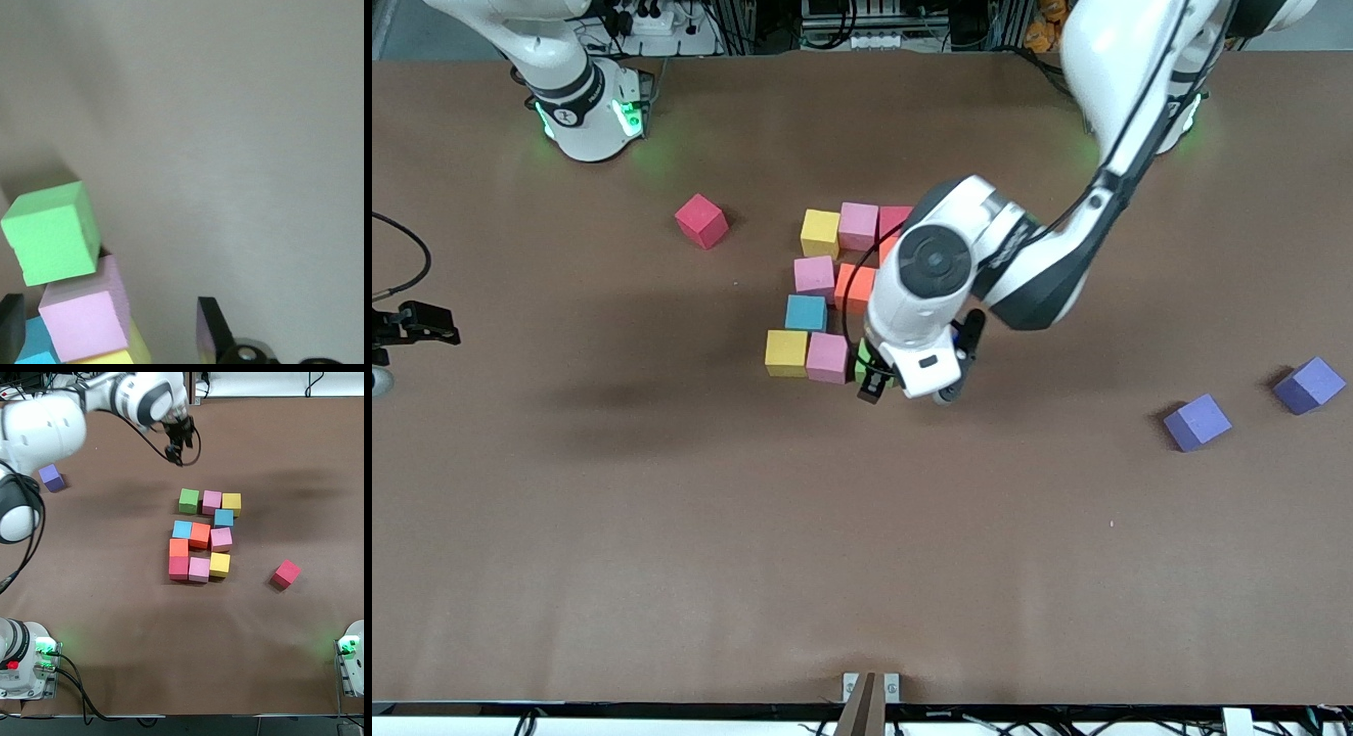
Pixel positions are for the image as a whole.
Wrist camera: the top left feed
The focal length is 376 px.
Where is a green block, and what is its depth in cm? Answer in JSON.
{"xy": [53, 233], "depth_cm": 27.8}
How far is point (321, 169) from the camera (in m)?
0.328
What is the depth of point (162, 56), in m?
0.299
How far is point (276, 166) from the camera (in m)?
0.327
